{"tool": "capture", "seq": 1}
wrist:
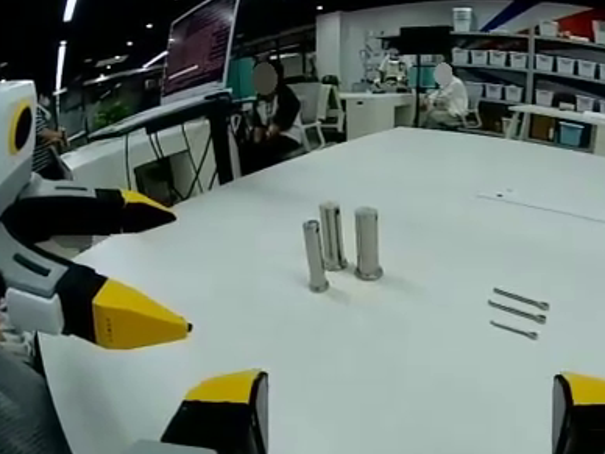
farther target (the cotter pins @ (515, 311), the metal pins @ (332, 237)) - The metal pins.
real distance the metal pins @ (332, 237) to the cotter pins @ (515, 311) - 17.6 centimetres.
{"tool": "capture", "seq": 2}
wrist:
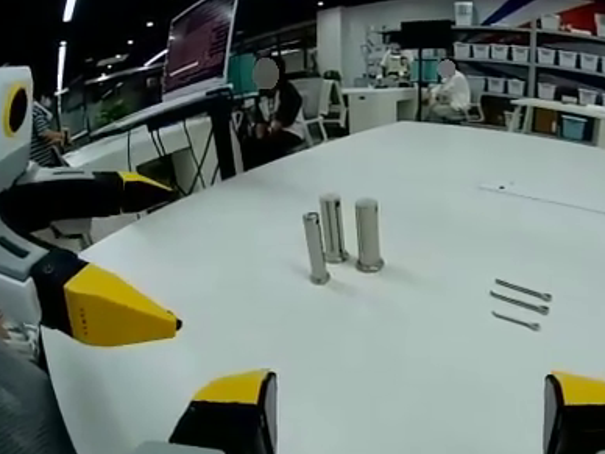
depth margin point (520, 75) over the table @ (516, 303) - 343.7 centimetres.
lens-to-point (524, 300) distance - 21.8 centimetres.
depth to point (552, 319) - 19.1 centimetres.
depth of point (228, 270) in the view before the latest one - 34.4 centimetres.
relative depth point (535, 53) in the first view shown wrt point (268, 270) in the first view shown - 303.6 centimetres.
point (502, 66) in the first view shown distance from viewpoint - 378.2 centimetres.
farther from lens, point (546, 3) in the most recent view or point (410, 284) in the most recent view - Point (546, 3) in the most recent view.
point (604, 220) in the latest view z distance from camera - 30.2 centimetres.
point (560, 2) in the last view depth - 292.2 centimetres.
